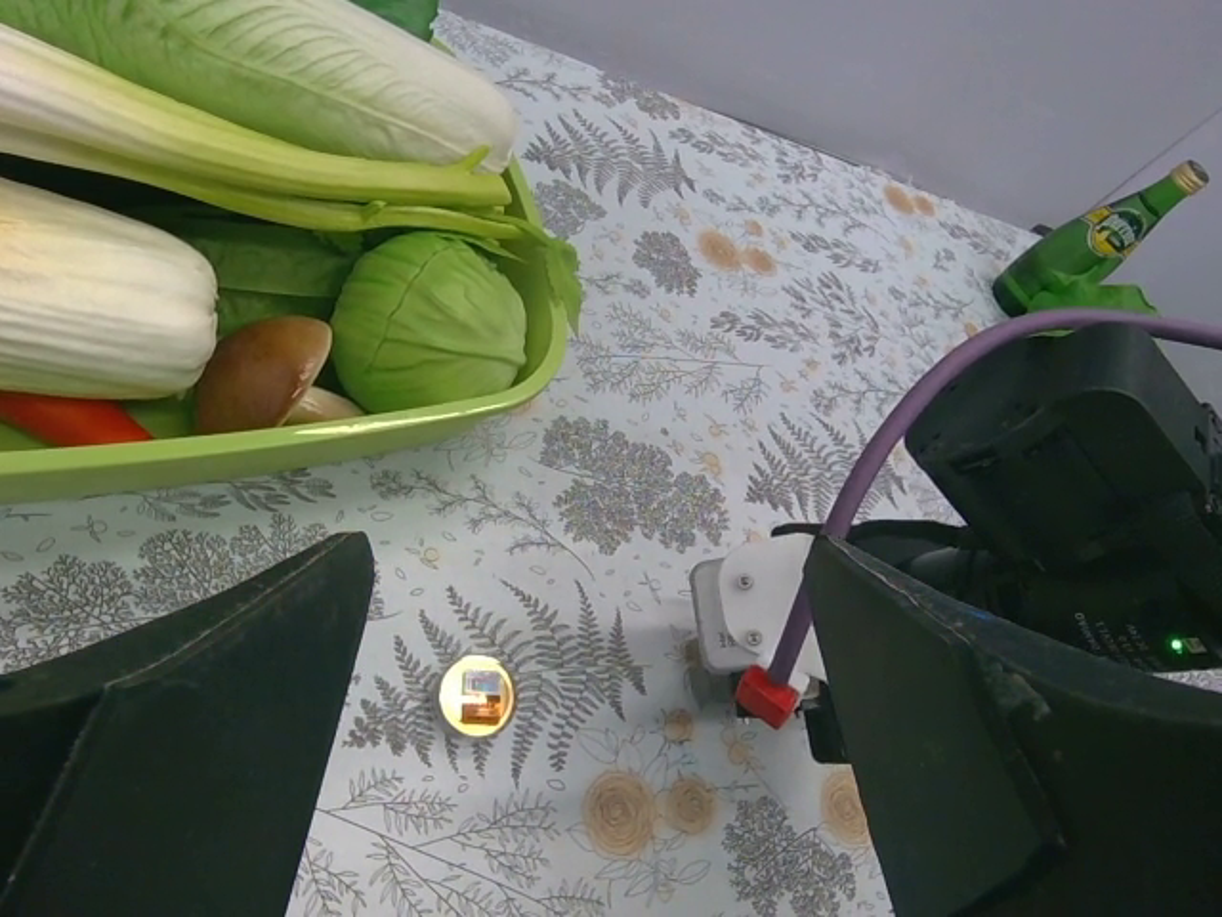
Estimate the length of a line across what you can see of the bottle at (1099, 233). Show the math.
True size ≈ 5.5 cm
Edges: (1089, 213), (1116, 266)
Apparent size = sqrt((1116 - 1089)^2 + (266 - 213)^2) = 59 px
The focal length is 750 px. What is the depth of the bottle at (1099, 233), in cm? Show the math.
Distance = focal length * true size / apparent size = 750 * 5.5 / 59 = 69.9 cm
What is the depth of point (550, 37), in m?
0.64
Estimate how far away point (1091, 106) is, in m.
0.76
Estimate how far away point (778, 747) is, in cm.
42.2
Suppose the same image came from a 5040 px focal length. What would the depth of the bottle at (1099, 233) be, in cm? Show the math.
Distance = focal length * true size / apparent size = 5040 * 5.5 / 59 = 469.8 cm
